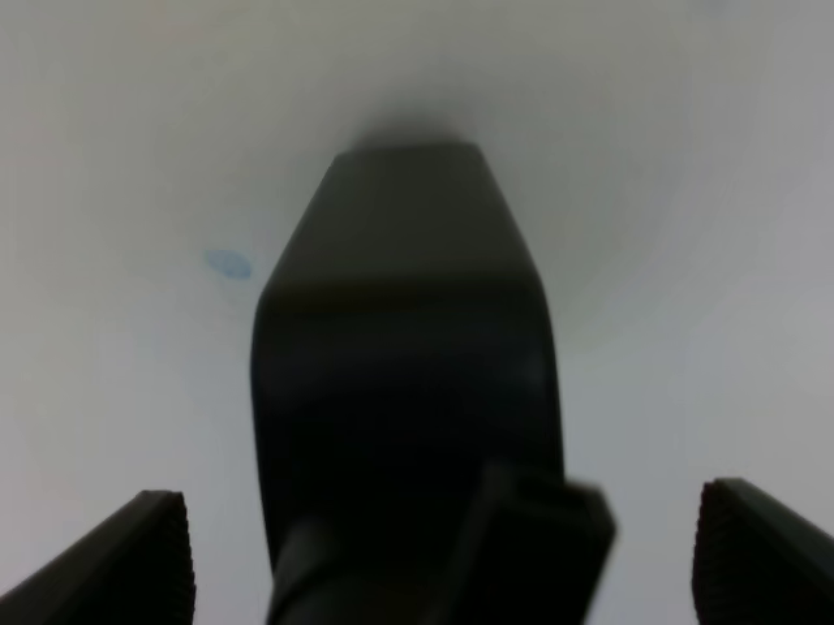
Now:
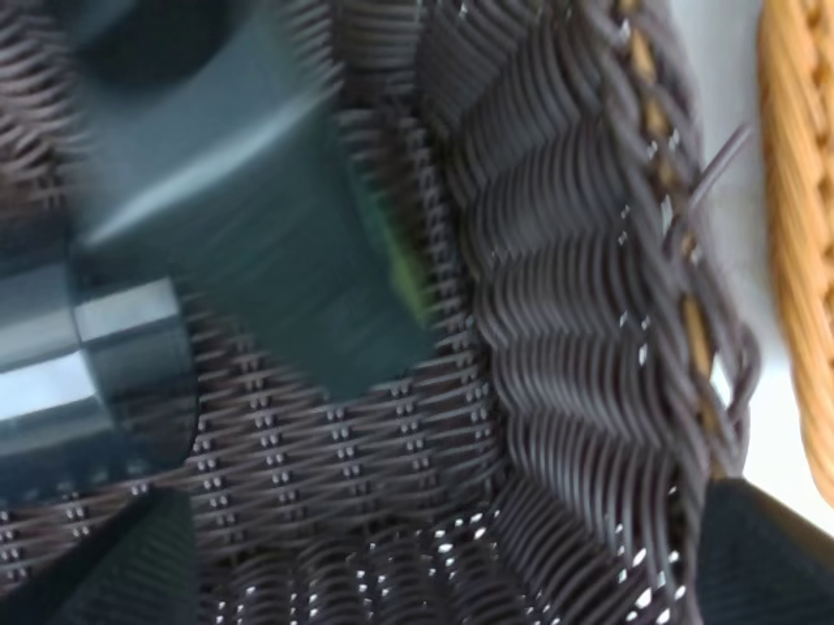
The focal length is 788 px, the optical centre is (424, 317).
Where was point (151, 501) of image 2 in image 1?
on the gripper
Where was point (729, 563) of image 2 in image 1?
on the gripper
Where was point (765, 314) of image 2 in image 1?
out of view
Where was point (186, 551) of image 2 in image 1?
on the gripper
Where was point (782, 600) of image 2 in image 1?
on the gripper
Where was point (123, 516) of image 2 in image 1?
on the gripper
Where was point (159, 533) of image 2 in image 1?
on the gripper
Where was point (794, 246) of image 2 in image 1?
out of view
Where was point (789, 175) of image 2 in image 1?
out of view
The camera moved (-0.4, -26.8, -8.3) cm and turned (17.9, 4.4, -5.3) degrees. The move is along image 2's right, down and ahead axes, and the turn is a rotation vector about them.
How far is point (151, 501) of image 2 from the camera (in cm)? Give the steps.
Match in image 1: it moves with the camera, so can't triangulate
Depth by eye ≈ 11.2 cm
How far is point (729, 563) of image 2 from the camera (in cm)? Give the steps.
Match in image 1: it moves with the camera, so can't triangulate
Depth by eye ≈ 11.1 cm
